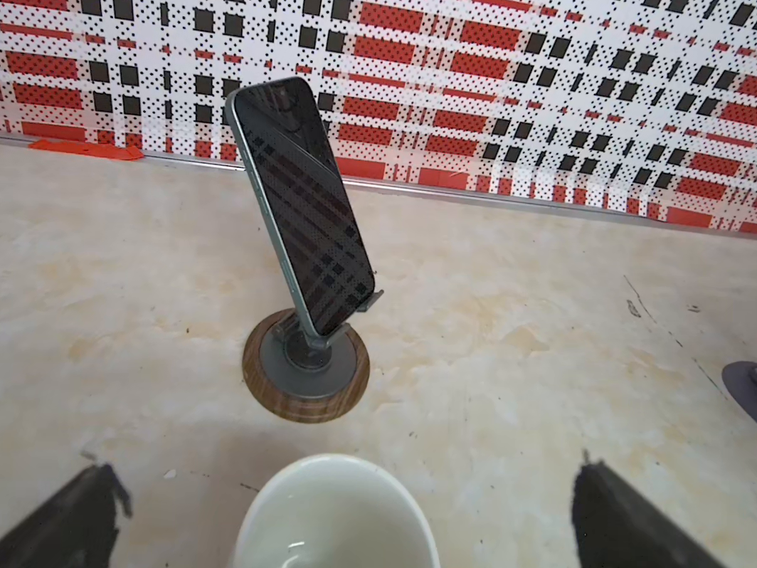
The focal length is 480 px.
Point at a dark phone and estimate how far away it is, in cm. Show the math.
Position in the image: (274, 116)
Edges: (262, 84), (347, 317)
Apparent size = √((347 - 262)² + (317 - 84)²) = 248 px
Real size ≈ 14.5 cm
Distance = focal length × real size / apparent size = 480 × 14.5 / 248 = 28.1 cm
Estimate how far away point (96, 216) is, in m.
0.441
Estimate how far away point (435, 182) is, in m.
0.650
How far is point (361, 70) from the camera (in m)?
0.552
